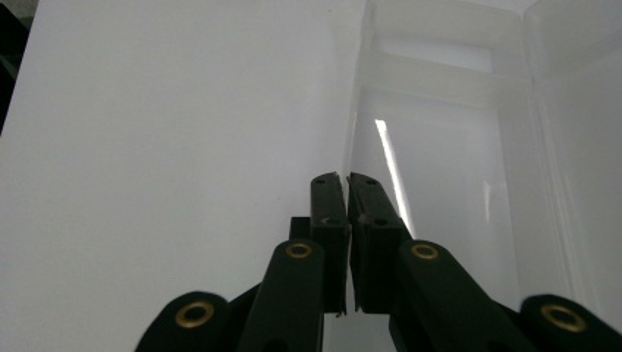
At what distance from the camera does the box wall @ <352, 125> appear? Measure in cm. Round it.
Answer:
14 cm.
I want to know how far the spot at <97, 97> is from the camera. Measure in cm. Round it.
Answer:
15 cm.
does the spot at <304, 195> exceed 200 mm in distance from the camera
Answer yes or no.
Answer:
No.
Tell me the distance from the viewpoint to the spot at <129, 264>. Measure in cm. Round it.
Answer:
12 cm.
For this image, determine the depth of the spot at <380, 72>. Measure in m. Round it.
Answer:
0.16 m.
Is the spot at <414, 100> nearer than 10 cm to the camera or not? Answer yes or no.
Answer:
No.
